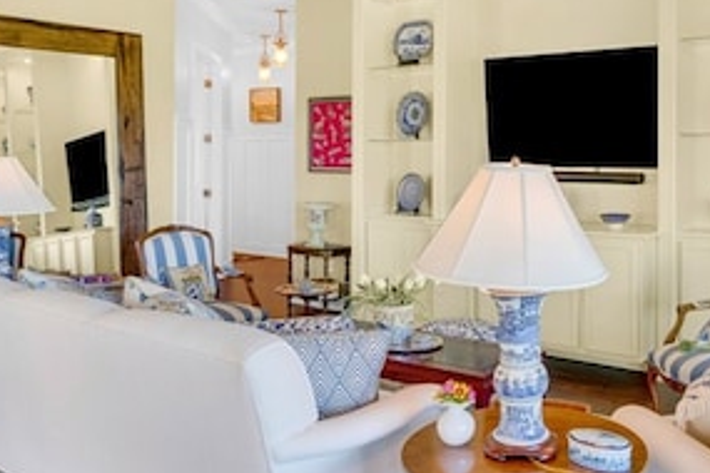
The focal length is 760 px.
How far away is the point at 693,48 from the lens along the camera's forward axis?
13.9 feet

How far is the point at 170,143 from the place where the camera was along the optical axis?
6.84 m

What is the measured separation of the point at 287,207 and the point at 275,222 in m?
0.28

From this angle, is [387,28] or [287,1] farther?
[287,1]

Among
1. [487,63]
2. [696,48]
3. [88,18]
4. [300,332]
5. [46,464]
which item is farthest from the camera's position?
[88,18]

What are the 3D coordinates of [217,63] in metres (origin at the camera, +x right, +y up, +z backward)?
(-1.49, 1.98, -8.98)

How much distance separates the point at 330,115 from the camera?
6743 mm

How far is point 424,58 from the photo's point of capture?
560 centimetres

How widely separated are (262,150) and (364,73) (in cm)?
417

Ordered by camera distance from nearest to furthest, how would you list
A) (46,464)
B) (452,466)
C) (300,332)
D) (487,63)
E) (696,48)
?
(452,466) < (300,332) < (46,464) < (696,48) < (487,63)

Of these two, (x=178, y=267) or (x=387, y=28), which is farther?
(x=387, y=28)

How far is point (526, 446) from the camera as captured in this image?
6.46ft

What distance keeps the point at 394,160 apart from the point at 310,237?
1.13 m

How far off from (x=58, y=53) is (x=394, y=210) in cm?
278

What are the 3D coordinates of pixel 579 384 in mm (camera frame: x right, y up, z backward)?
(1348, -892, -4492)

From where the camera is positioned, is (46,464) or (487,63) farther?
(487,63)

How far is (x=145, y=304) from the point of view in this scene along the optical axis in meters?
2.89

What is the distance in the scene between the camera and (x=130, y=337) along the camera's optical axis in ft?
7.94

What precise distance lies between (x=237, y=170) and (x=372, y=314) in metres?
6.54

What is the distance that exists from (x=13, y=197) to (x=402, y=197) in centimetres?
254

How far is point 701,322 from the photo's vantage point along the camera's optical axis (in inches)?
160

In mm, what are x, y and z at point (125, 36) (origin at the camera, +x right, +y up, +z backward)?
(-1789, 1640, -6527)

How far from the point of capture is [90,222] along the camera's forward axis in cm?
654
